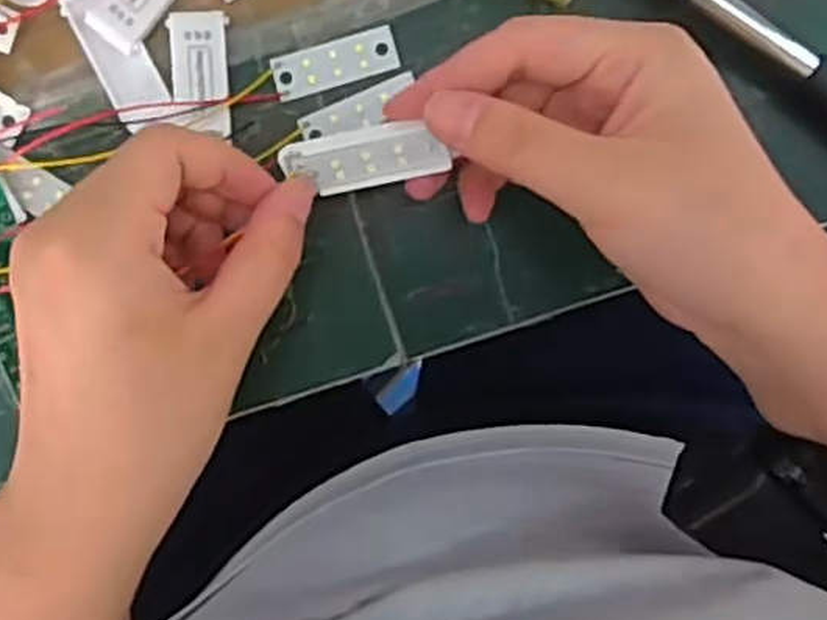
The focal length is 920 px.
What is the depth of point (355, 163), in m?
0.285
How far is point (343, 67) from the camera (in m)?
0.337
